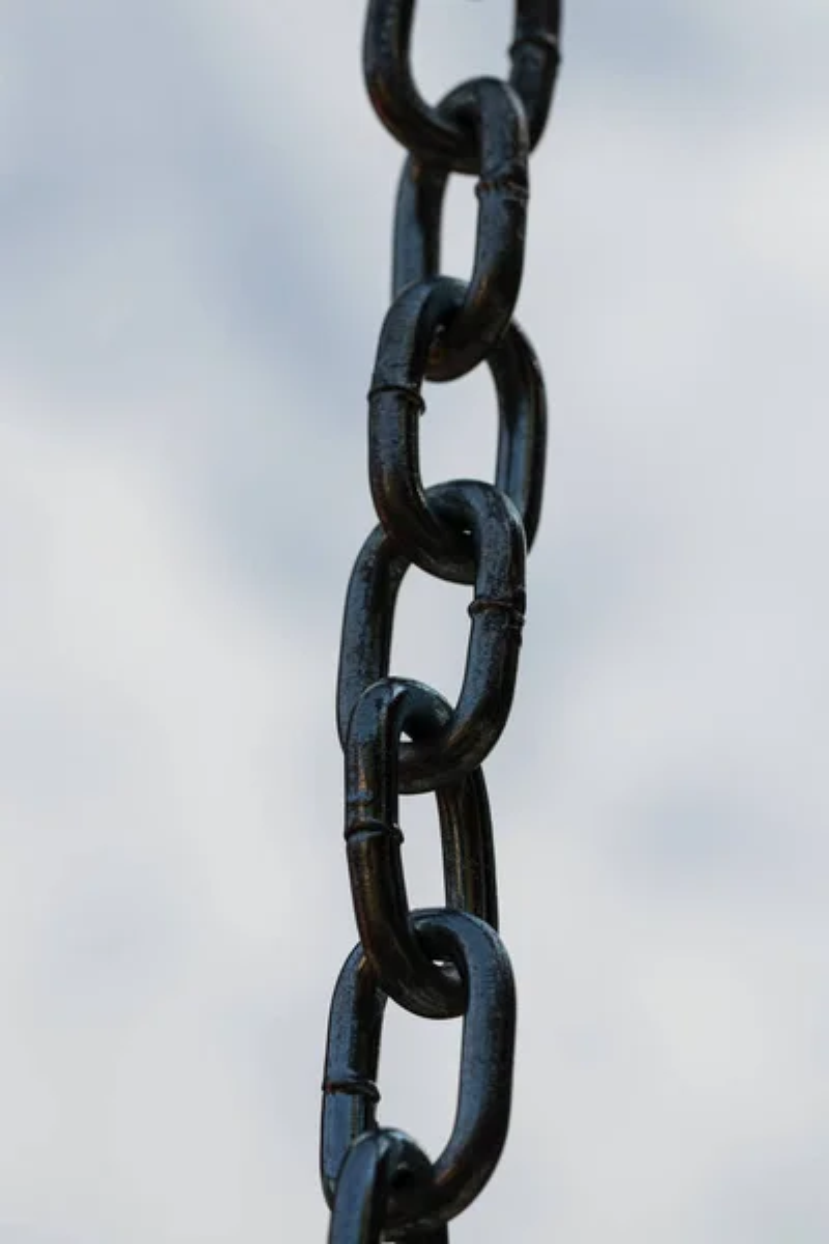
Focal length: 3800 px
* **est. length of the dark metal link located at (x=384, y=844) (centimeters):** 4.8
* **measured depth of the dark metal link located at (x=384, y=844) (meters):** 0.525
